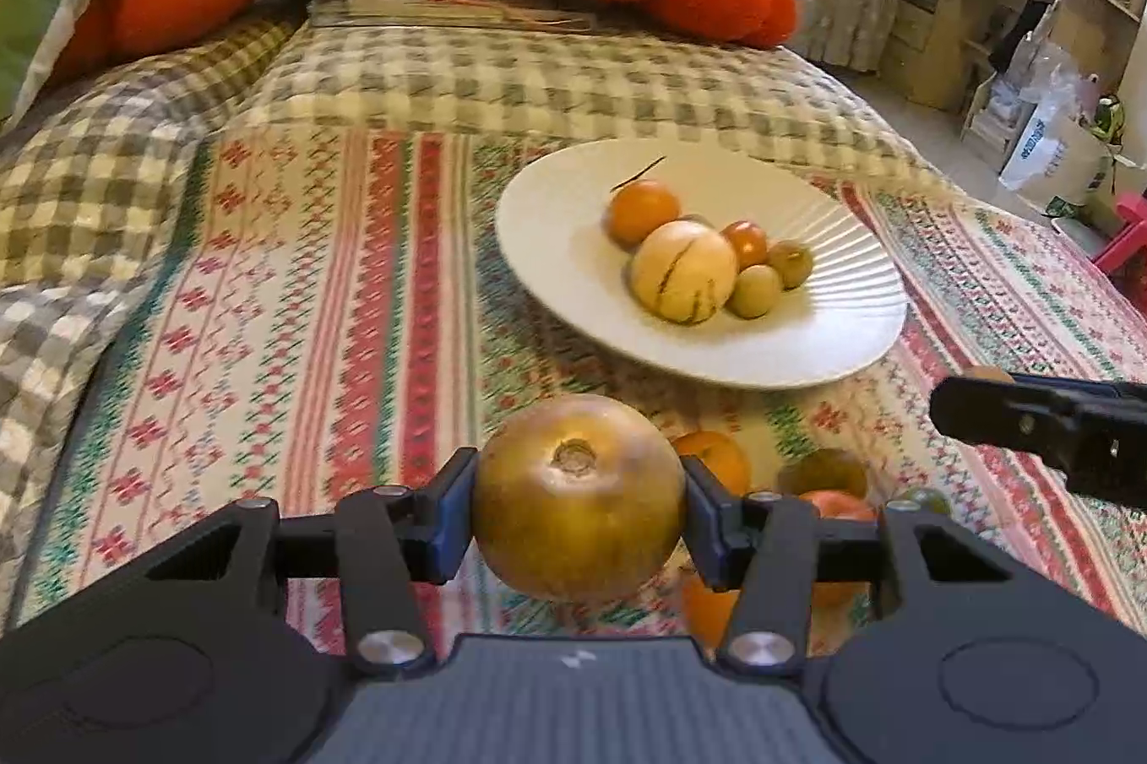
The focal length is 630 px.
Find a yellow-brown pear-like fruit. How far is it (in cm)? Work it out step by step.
Location: (682, 270)
Edges: (657, 316), (710, 228)
Apparent size = sqrt((710 - 657)^2 + (316 - 228)^2) = 103 px
Real size ≈ 5.1 cm
Distance from the camera = focal length * real size / apparent size = 630 * 5.1 / 103 = 31.2 cm
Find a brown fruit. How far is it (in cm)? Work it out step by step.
Location: (579, 487)
Edges: (473, 492), (682, 503)
Apparent size = sqrt((682 - 473)^2 + (503 - 492)^2) = 209 px
Real size ≈ 4.3 cm
Distance from the camera = focal length * real size / apparent size = 630 * 4.3 / 209 = 13.0 cm
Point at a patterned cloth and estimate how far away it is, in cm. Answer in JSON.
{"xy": [45, 228], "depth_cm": 25.0}
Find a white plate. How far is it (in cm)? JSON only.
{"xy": [828, 327], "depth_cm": 29.5}
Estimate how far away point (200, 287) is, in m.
0.292
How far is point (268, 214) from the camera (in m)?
0.345
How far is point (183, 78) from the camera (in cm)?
37.4
